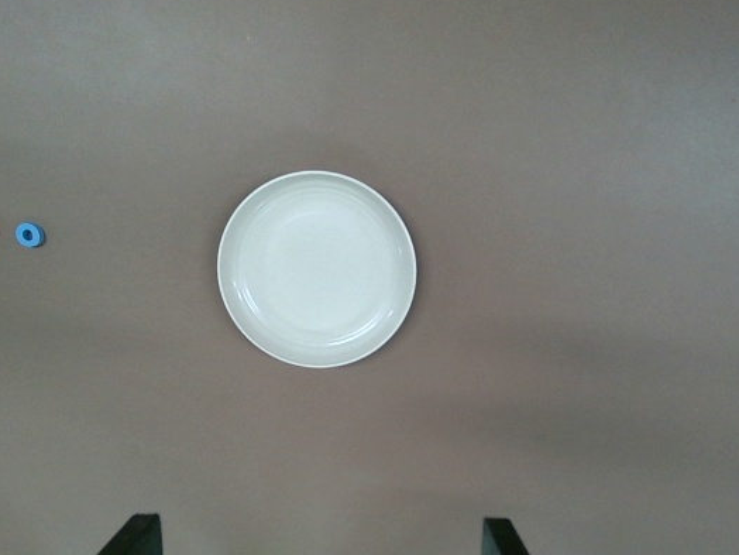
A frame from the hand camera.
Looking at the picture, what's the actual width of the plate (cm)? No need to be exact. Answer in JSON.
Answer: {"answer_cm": 20}
